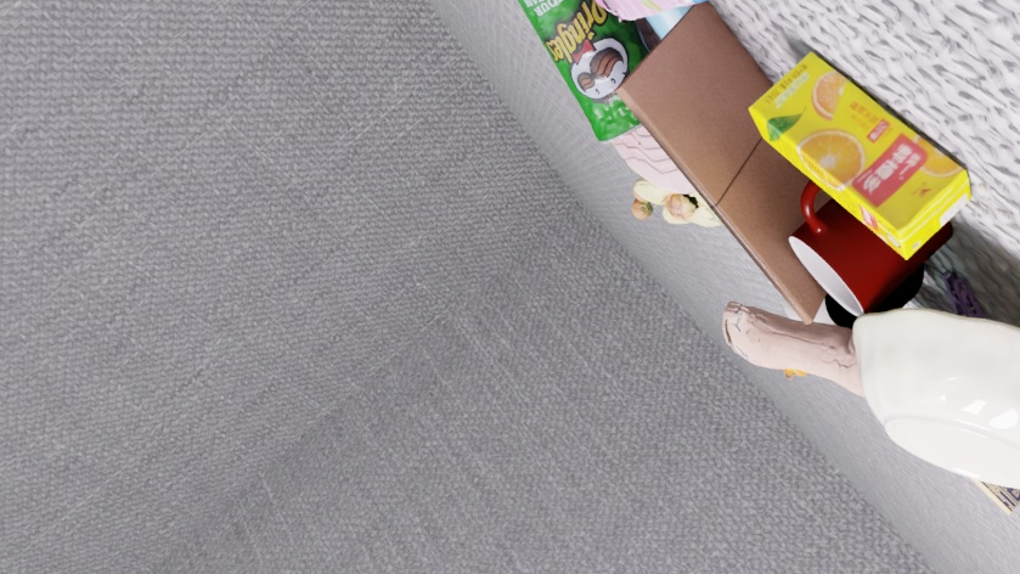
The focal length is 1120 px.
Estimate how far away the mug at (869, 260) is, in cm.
74.2
